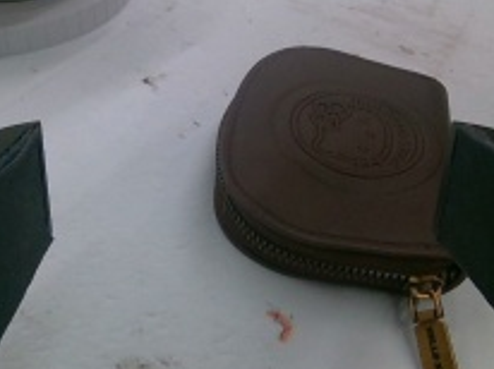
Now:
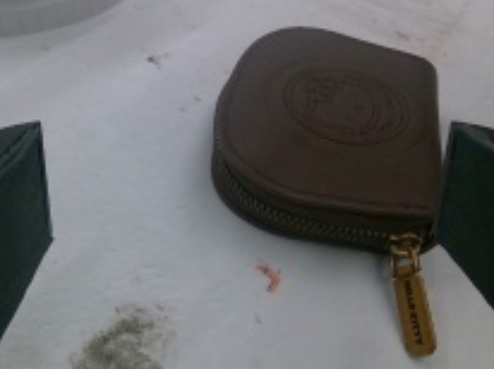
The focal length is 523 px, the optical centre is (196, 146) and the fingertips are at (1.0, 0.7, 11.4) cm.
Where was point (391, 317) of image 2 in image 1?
[414, 368]
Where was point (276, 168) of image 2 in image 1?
[284, 205]
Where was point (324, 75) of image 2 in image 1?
[332, 99]
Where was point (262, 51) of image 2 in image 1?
[265, 73]
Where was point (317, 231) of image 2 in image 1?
[331, 272]
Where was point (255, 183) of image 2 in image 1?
[262, 222]
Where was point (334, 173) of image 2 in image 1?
[348, 211]
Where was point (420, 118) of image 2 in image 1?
[435, 147]
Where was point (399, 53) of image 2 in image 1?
[407, 73]
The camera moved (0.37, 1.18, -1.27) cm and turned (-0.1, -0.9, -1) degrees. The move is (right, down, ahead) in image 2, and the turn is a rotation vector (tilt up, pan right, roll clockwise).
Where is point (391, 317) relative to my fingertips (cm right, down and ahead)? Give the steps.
In image 1: (414, 368)
Lens distortion: small
Corrected for the turn = (414, 368) rotated by (0.1, 0.9, 1) degrees = (420, 372)
Shift in y = 372 − 317 = 55 px
Pixels from centre = 372 − 146 = 226 px
Depth = (focal length × move down − pixels from centre × move ahead) ÷ shift = (523 × 1.18 − 226 × (-1.27)) ÷ 55 = (617.14 − (-287.02)) ÷ 55 = 904.16 ÷ 55 = 16.4 cm
Right of the camera = (x − centre x) × depth ÷ focal length = (391 − 196) × 16.4 ÷ 523 = 6.1 cm
Down from the camera = (y − centre y) × depth ÷ focal length = (317 − 146) × 16.4 ÷ 523 = 5.4 cm
From the fingertips = (right, down, depth) − fingertips = (6.1, 5.4, 16.4) − (1.0, 0.7, 11.4) = (5.1, 4.7, 5.0) cm
Between the fingers? no
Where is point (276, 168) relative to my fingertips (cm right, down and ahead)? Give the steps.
In image 1: (284, 205)
Lens distortion: small
Corrected for the turn = (284, 205) rotated by (0.1, 0.9, 1) degrees = (291, 206)
Shift in y = 206 − 168 = 38 px
Pixels from centre = 206 − 146 = 60 px
Depth = (focal length × move down − pixels from centre × move ahead) ÷ shift = (523 × 1.18 − 60 × (-1.27)) ÷ 38 = (617.14 − (-76.2)) ÷ 38 = 693.34 ÷ 38 = 18.2 cm
Right of the camera = (x − centre x) × depth ÷ focal length = (276 − 196) × 18.2 ÷ 523 = 2.8 cm
Down from the camera = (y − centre y) × depth ÷ focal length = (168 − 146) × 18.2 ÷ 523 = 0.8 cm
From the fingertips = (right, down, depth) − fingertips = (2.8, 0.8, 18.2) − (1.0, 0.7, 11.4) = (1.8, 0.1, 6.8) cm
Between the fingers? no
